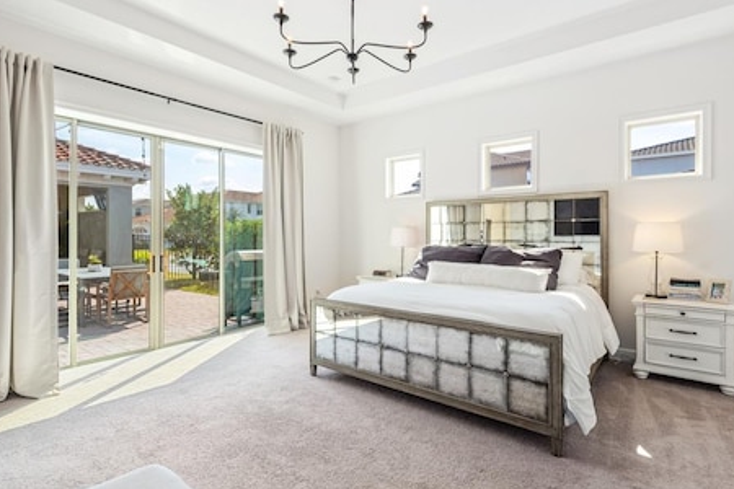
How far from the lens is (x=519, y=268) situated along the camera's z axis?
365 cm

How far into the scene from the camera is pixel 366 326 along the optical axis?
334 cm

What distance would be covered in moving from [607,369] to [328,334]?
254 cm

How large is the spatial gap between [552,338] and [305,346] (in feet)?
9.32

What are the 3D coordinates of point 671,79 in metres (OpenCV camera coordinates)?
(2.73, -1.49, 3.76)

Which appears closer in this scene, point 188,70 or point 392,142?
point 188,70

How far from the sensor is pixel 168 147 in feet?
15.0

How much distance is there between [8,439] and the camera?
2.54m

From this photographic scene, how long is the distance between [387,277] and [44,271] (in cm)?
350

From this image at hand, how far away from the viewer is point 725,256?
355 centimetres

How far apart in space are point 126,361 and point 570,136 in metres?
4.96

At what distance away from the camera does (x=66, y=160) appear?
3.84 m

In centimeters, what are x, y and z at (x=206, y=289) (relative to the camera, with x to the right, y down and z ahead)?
(-188, 53, 493)

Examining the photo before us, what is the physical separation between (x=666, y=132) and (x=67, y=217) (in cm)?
560

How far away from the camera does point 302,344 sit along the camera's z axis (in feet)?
15.2

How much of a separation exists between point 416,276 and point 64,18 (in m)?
3.75

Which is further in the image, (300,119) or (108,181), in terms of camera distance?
(300,119)

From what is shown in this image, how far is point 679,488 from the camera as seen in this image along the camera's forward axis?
2036 mm

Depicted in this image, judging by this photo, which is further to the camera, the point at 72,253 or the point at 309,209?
the point at 309,209

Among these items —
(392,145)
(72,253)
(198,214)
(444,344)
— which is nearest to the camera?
(444,344)

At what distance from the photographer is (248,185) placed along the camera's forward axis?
5322 mm

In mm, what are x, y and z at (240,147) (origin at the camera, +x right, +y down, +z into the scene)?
(-1503, -1155, 4988)

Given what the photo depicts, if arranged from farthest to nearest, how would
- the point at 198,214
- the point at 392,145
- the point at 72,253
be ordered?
the point at 392,145, the point at 198,214, the point at 72,253
